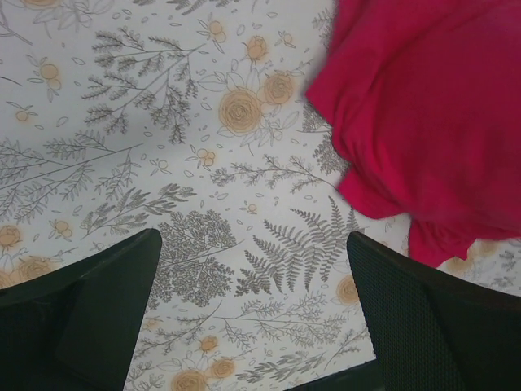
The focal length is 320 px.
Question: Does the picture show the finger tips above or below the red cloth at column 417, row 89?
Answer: below

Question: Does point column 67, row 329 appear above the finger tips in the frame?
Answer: no

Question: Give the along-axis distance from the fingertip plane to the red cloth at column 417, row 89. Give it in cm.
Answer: 16 cm

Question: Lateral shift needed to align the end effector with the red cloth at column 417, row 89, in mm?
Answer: 140 mm right

